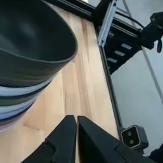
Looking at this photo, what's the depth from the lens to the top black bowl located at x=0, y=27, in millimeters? 266 mm
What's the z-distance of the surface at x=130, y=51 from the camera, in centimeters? 84 cm
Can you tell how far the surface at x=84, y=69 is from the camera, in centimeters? 56 cm
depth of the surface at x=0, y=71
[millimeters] 161 mm
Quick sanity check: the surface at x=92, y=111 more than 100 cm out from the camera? No
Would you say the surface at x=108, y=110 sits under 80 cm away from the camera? Yes
